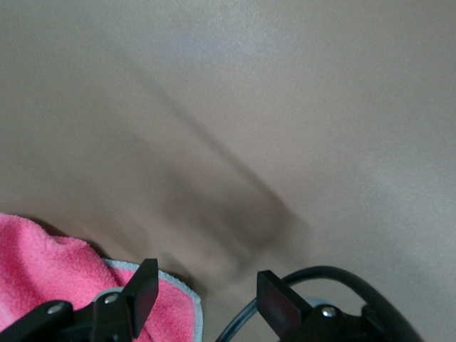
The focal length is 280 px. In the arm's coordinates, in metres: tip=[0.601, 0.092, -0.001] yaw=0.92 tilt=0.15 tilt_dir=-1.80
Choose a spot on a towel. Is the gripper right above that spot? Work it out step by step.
Towel: pixel (45, 267)
Where the gripper would land: (212, 268)
Error right in the picture ~ -0.099 m
Error up in the picture ~ 0.004 m
Picture right, in the arm's axes = (cos(yaw), sin(yaw)) = (cos(0.92), sin(0.92)) = (0.606, 0.796)
Picture up, in the arm's axes = (-sin(yaw), cos(yaw)) = (-0.796, 0.606)
Move = error right * picture right + error up * picture up = -0.099 * (0.606, 0.796) + 0.004 * (-0.796, 0.606) = (-0.063, -0.076) m
Goal = tip + move = (0.601, 0.092) + (-0.063, -0.076) = (0.538, 0.016) m
Length of the move = sqrt((-0.063)**2 + (-0.076)**2) = 0.099 m
Lined up (within 0.02 m)? 0.099 >= 0.02, so no
